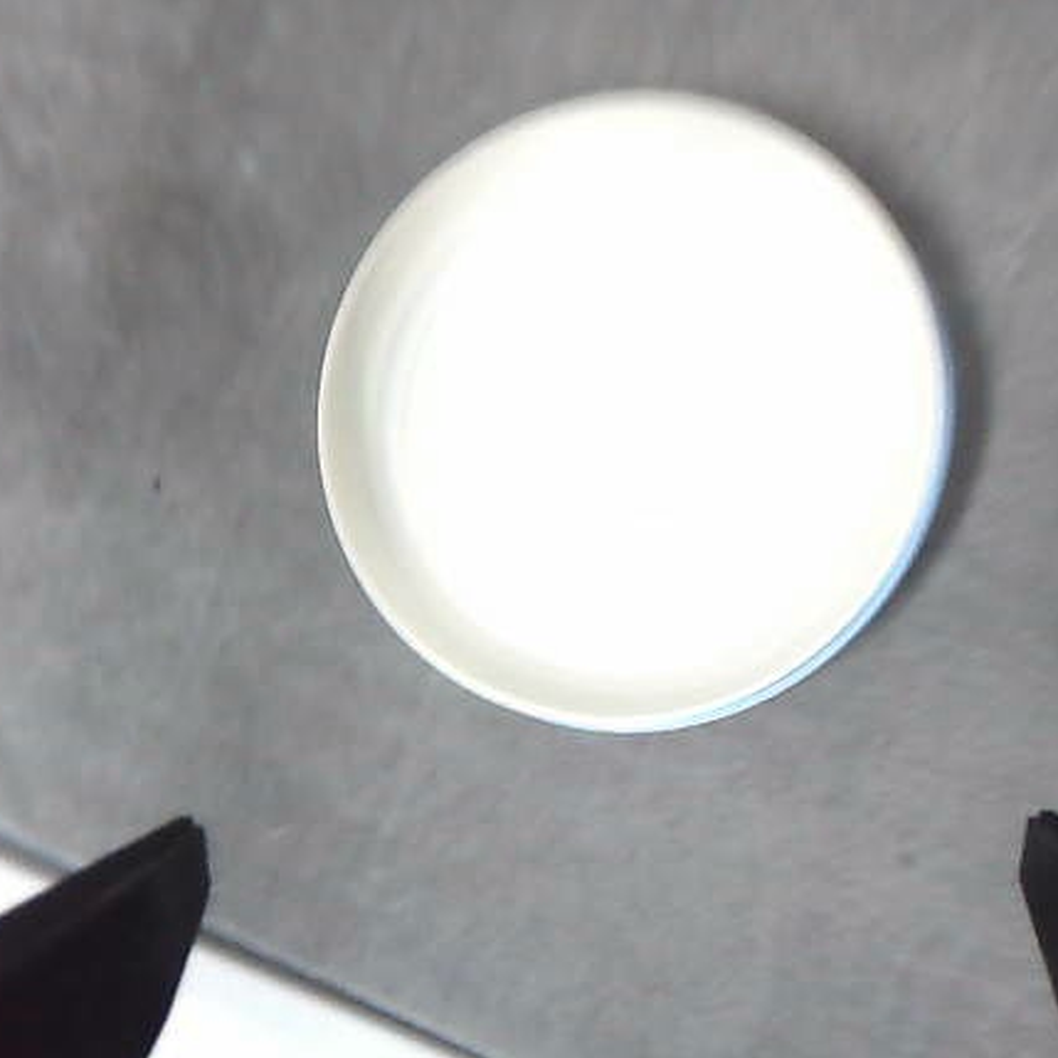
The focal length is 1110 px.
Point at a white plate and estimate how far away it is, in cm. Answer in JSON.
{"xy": [635, 378], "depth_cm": 38.0}
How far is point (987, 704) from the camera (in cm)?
33.8
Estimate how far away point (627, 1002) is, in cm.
36.1
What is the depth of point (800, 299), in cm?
36.4
